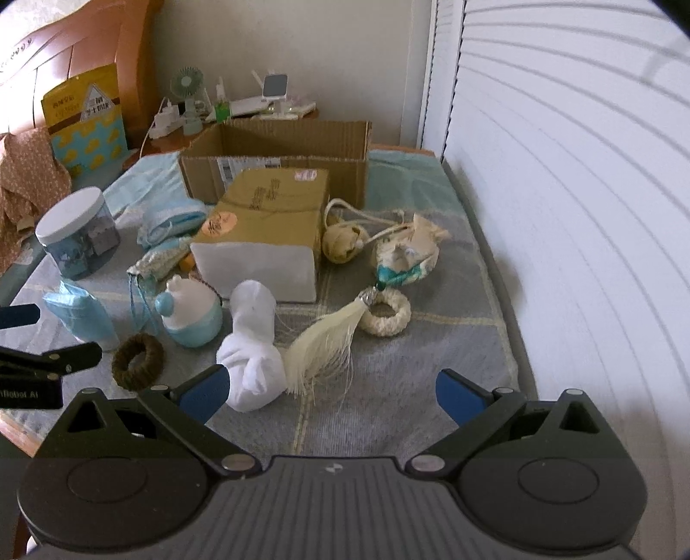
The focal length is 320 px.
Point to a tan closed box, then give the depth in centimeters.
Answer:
(263, 232), 22.7 centimeters

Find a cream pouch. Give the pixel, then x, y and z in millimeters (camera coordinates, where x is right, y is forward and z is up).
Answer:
(408, 253), at (54, 227, 31)

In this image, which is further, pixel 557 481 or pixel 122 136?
pixel 122 136

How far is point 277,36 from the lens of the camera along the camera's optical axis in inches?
29.33

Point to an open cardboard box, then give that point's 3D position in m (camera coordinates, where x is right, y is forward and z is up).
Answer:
(302,140), at (-0.045, 0.420, 0.223)

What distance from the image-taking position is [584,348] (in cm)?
15.8

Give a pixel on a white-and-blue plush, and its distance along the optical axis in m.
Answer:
[190,312], 0.203 m

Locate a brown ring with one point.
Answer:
[138,362]

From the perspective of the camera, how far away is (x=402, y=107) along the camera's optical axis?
2.927ft

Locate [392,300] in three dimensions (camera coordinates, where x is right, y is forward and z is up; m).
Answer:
(0.045, 0.245, -0.002)

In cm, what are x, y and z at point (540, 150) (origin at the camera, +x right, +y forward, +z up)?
(17.4, 21.0, 12.4)

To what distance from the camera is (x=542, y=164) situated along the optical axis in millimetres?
211

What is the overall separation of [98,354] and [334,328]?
0.560 feet

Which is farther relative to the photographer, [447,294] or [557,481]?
[447,294]

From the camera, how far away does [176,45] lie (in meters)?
0.74

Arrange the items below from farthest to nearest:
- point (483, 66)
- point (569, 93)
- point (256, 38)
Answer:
point (256, 38)
point (483, 66)
point (569, 93)

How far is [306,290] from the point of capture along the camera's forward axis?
0.809ft

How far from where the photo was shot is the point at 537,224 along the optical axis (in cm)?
22.6

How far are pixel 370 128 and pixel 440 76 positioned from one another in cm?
45.4

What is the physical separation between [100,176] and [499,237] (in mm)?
943

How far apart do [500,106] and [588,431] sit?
13.77 inches

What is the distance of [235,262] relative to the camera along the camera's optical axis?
23.2 cm

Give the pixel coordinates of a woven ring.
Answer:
(399, 325)
